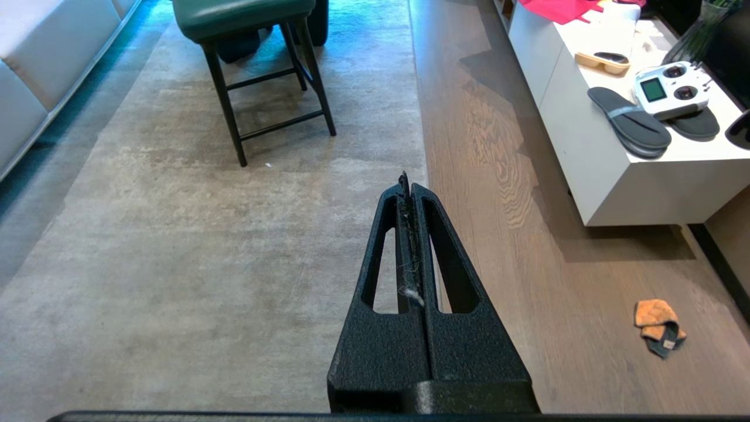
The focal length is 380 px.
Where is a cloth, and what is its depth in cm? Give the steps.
Position in the image: (657, 323)
Opposite edges: (641, 335), (677, 316)
Apparent size = sqrt((677 - 641)^2 + (335 - 316)^2) = 41 px
Physical size ≈ 11.9 cm
Depth = focal length * physical size / apparent size = 380 * 11.9 / 41 = 110.3 cm
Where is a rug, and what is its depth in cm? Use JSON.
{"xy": [176, 295], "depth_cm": 125.5}
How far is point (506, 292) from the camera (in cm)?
121.3
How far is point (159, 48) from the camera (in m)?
2.166
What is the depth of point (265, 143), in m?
1.660
